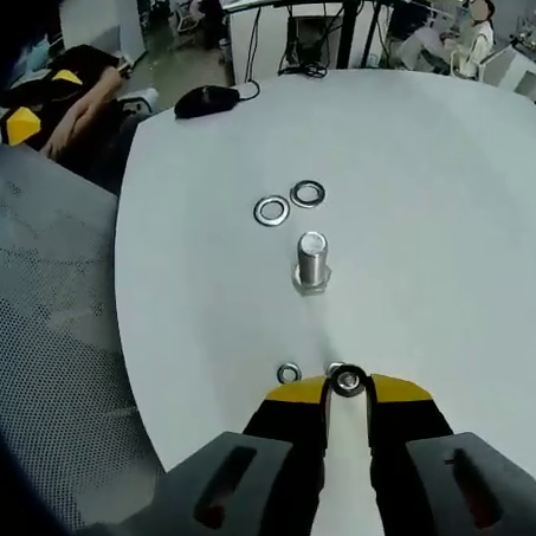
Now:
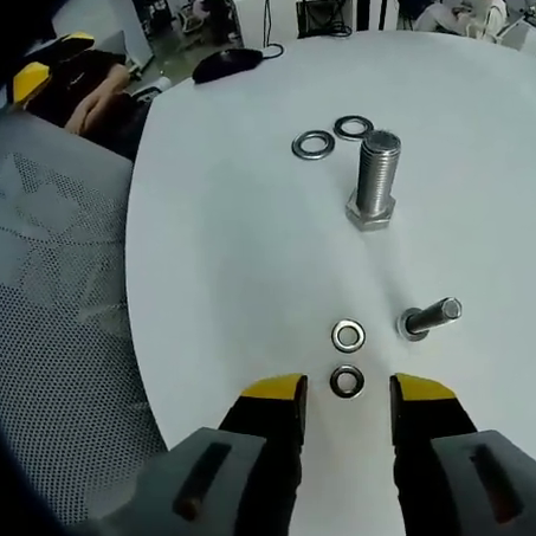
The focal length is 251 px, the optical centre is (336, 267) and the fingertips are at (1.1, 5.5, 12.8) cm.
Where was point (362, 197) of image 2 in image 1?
[303, 271]
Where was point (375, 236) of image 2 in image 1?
[314, 299]
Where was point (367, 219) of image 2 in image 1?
[307, 288]
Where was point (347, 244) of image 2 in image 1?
[291, 305]
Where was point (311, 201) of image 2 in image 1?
[265, 266]
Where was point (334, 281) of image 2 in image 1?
[280, 333]
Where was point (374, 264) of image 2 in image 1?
[312, 322]
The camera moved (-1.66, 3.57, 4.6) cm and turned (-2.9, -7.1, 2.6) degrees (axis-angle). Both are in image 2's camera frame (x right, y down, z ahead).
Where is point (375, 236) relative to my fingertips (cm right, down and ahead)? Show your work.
In image 1: (314, 299)
Lens distortion: small
With the camera's turn undone = (314, 299) rotated by (2.9, 7.1, -2.6) degrees = (346, 286)
Shift in y = 286 - 236 = 50 px
Pixels from centre = 286 - 267 = 19 px
Depth = (focal length * move down - pixels from centre * move ahead) / shift = (251 * 3.57 - 19 * 4.6) / 50 = (896.07 - 87.4) / 50 = 808.67 / 50 = 16.2 cm
Right of the camera = (x - centre x) * depth / focal length = (375 - 336) * 16.2 / 251 = 2.5 cm
Down from the camera = (y - centre y) * depth / focal length = (236 - 267) * 16.2 / 251 = -2.0 cm
Offset = (right, down, depth) - fingertips = (2.5, -2.0, 16.2) - (1.1, 5.5, 12.8) = (1.4, -7.5, 3.4) cm
Between the fingers? no
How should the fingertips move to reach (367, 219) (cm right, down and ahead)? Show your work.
In image 1: (307, 288)
Lens distortion: small
With the camera's turn undone = (307, 288) rotated by (2.9, 7.1, -2.6) degrees = (339, 276)
Shift in y = 276 - 219 = 57 px
Pixels from centre = 276 - 267 = 9 px
Depth = (focal length * move down - pixels from centre * move ahead) / shift = (251 * 3.57 - 9 * 4.6) / 57 = (896.07 - 41.4) / 57 = 854.67 / 57 = 15.0 cm
Right of the camera = (x - centre x) * depth / focal length = (367 - 336) * 15.0 / 251 = 1.9 cm
Down from the camera = (y - centre y) * depth / focal length = (219 - 267) * 15.0 / 251 = -2.9 cm
Offset = (right, down, depth) - fingertips = (1.9, -2.9, 15.0) - (1.1, 5.5, 12.8) = (0.8, -8.4, 2.2) cm
Between the fingers? no
